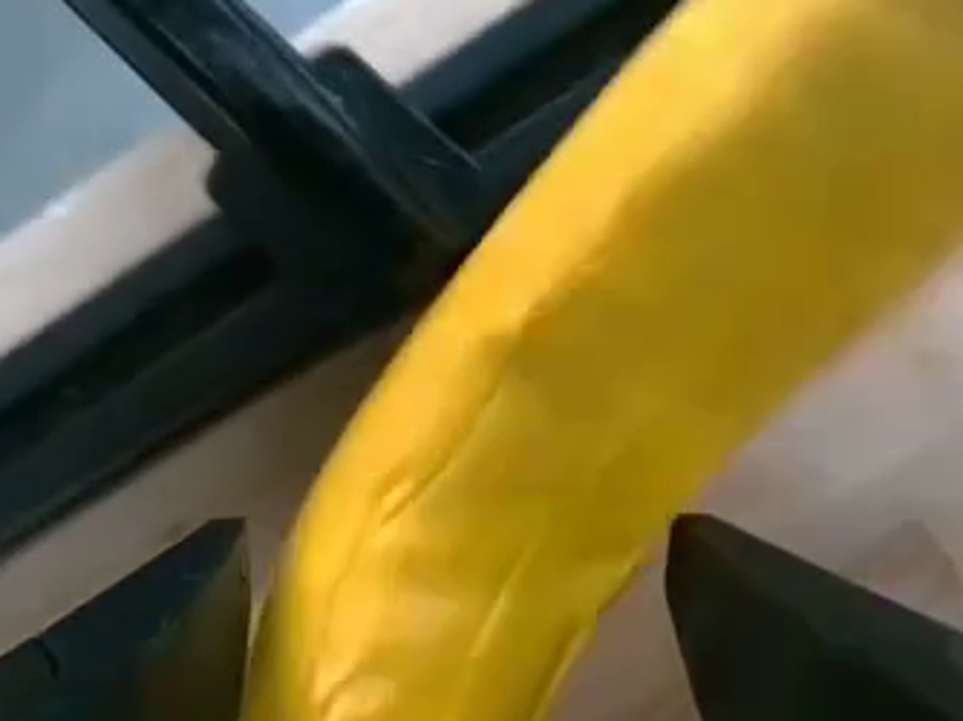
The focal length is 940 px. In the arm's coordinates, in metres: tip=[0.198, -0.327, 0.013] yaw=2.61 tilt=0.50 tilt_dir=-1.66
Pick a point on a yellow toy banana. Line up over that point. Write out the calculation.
Yellow toy banana: at (601, 477)
Spot straight below the gripper: (475, 549)
Gap right in the image: about 0.015 m
Gap up in the image: about 0.009 m
Image right, in the arm's axes = (cos(yaw), sin(yaw)) = (cos(2.61), sin(2.61)) = (-0.862, 0.507)
Image up, in the arm's axes = (-sin(yaw), cos(yaw)) = (-0.507, -0.862)
Move = gap right * image right + gap up * image up = 0.015 * (-0.862, 0.507) + 0.009 * (-0.507, -0.862) = (-0.017, 0.000) m
Goal = tip + move = (0.198, -0.327) + (-0.017, 0.000) = (0.181, -0.327) m
Distance to move = sqrt((-0.017)^2 + 0.000^2) = 0.017 m
Lined up before the move (within 0.02 m)? 0.017 < 0.02, so yes
